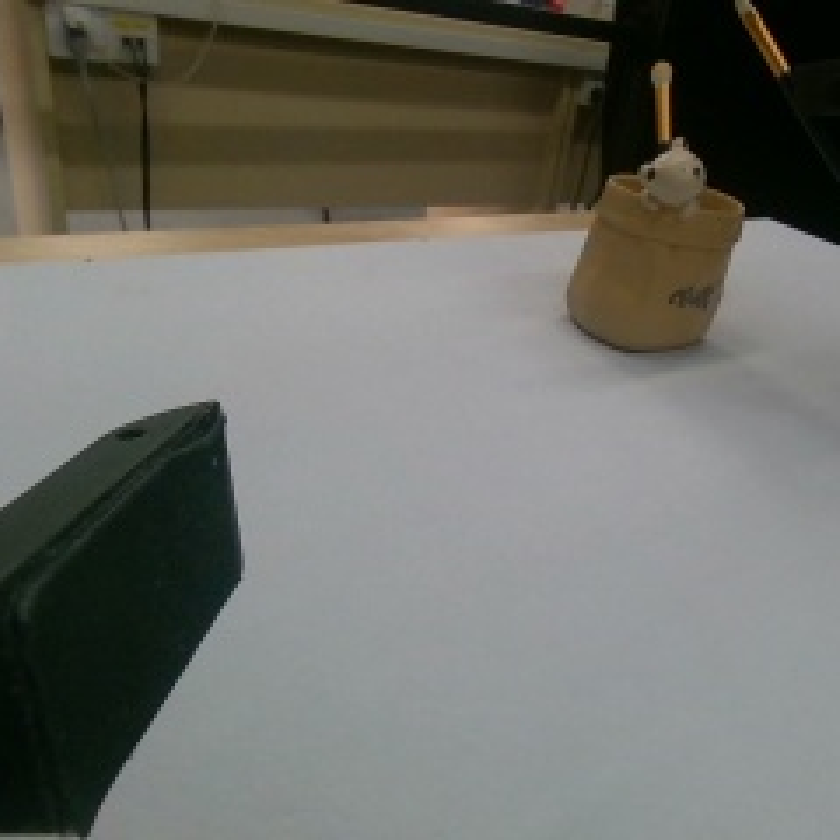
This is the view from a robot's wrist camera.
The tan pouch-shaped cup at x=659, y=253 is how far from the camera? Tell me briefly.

Close to 37.6 cm.

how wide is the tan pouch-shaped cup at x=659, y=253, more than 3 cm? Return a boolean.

True

